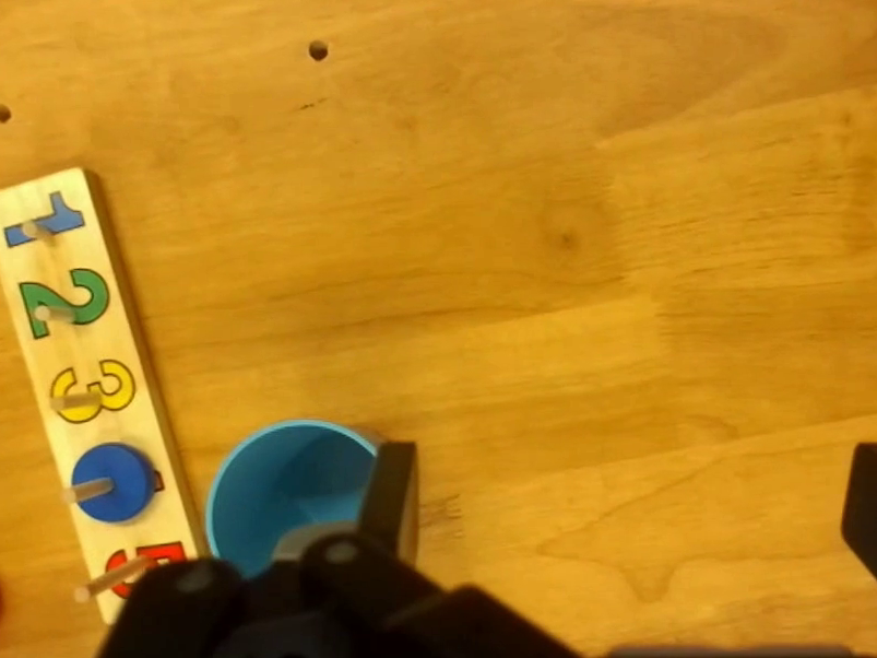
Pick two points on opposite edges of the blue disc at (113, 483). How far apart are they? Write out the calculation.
Physical size: about 3.8 cm
Edges: (113, 443), (113, 521)
Size in the image = 521 - 443 = 78 px
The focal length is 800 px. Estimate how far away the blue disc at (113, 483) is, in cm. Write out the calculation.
Depth = focal length * physical size / size in the image = 800 * 3.8 / 78 = 39.0 cm
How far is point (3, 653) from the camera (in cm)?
40.7
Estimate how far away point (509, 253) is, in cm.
38.5
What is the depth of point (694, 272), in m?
0.38
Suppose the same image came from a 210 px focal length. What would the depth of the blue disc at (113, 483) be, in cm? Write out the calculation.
Depth = focal length * physical size / size in the image = 210 * 3.8 / 78 = 10.2 cm
